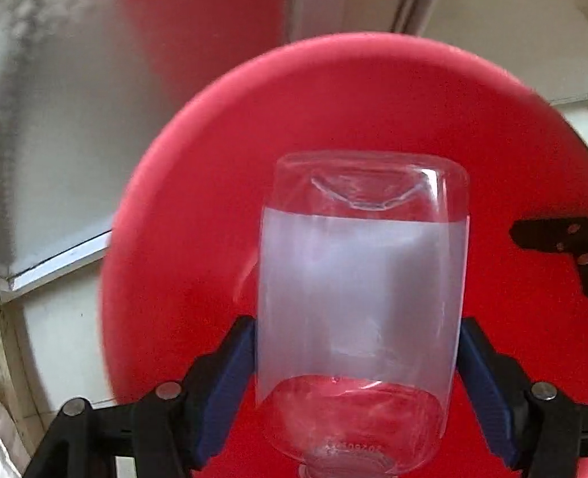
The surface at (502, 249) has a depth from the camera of 14.2 cm.
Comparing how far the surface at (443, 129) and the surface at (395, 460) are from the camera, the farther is the surface at (443, 129).
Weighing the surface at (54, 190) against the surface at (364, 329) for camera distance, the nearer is the surface at (364, 329).
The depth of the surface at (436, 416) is 8.5 cm.
